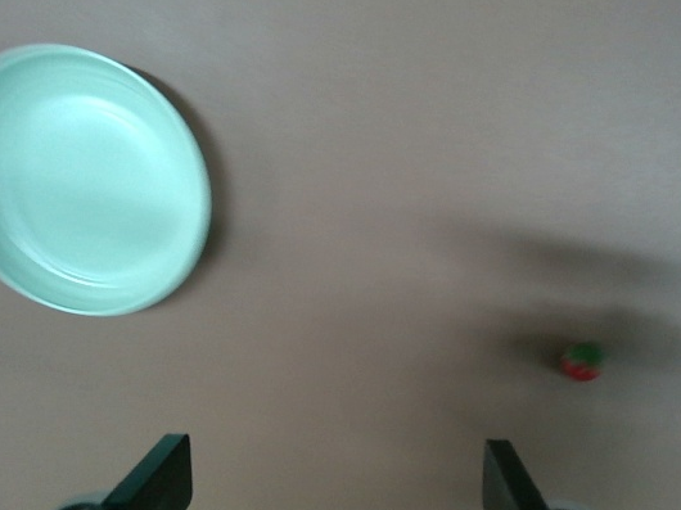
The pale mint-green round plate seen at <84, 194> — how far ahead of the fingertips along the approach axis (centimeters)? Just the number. 23.4
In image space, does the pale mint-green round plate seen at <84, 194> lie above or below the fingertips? above
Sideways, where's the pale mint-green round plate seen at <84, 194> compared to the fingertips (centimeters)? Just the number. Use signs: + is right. -21.4
